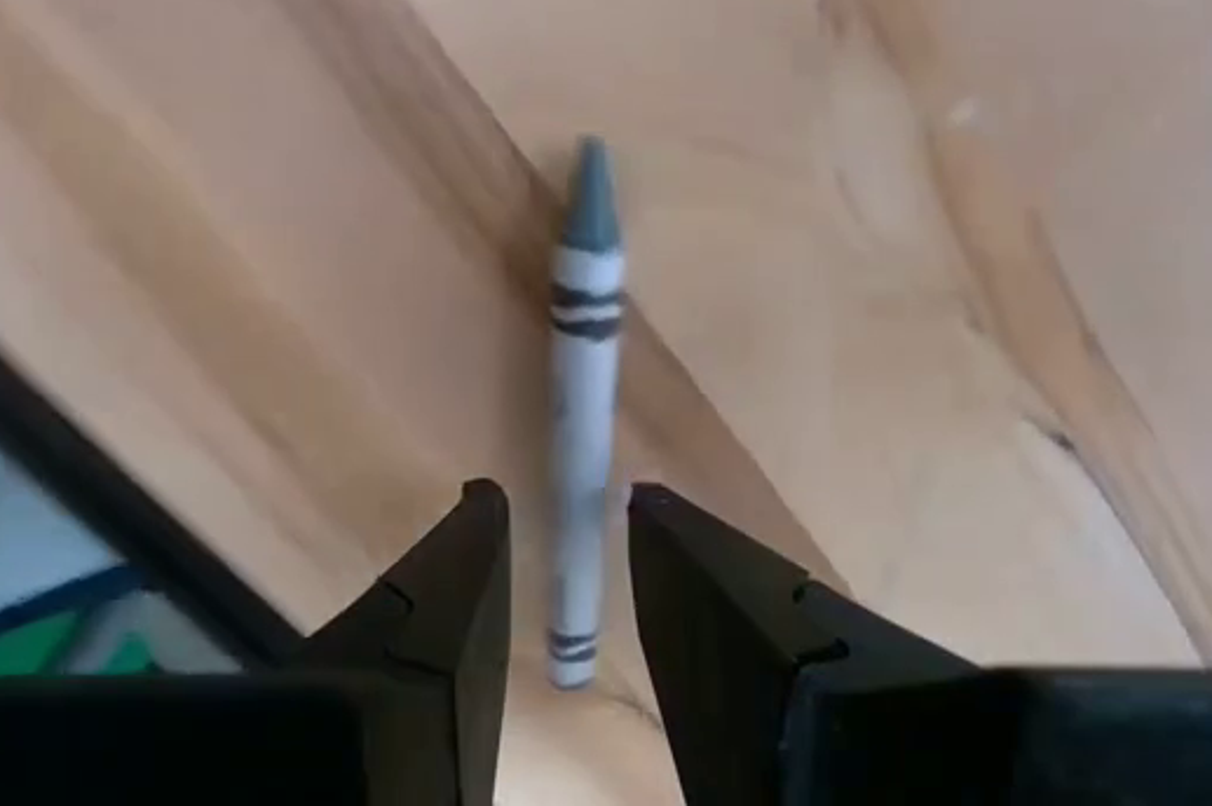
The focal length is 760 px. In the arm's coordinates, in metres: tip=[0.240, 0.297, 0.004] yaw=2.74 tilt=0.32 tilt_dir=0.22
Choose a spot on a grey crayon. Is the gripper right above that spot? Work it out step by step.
Grey crayon: pixel (577, 408)
Where the gripper would land: (586, 495)
Offset right in the picture ≈ -0.002 m
Offset up in the picture ≈ 0.015 m
Picture right, in the arm's axes = (cos(yaw), sin(yaw)) = (cos(2.74), sin(2.74)) = (-0.920, 0.391)
Picture up, in the arm's axes = (-sin(yaw), cos(yaw)) = (-0.391, -0.920)
Move = offset right × picture right + offset up × picture up = -0.002 × (-0.920, 0.391) + 0.015 × (-0.391, -0.920) = (-0.004, -0.015) m
New position = tip + move = (0.240, 0.297) + (-0.004, -0.015) = (0.236, 0.282) m
Distance to move = √((-0.004)² + (-0.015)²) = 0.016 m
Lined up (within 0.02 m)? 0.016 < 0.02, so yes
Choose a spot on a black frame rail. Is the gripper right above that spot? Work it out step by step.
Black frame rail: pixel (22, 408)
Where the gripper would land: (586, 495)
Offset right in the picture ≈ -0.101 m
Offset up in the picture ≈ -0.002 m
Picture right, in the arm's axes = (cos(yaw), sin(yaw)) = (cos(2.74), sin(2.74)) = (-0.920, 0.391)
Picture up, in the arm's axes = (-sin(yaw), cos(yaw)) = (-0.391, -0.920)
Move = offset right × picture right + offset up × picture up = -0.101 × (-0.920, 0.391) + (-0.002) × (-0.391, -0.920) = (0.094, -0.038) m
New position = tip + move = (0.240, 0.297) + (0.094, -0.038) = (0.334, 0.259) m
Distance to move = √(0.094² + (-0.038)²) = 0.101 m
Lined up (within 0.02 m)? 0.101 ≥ 0.02, so no
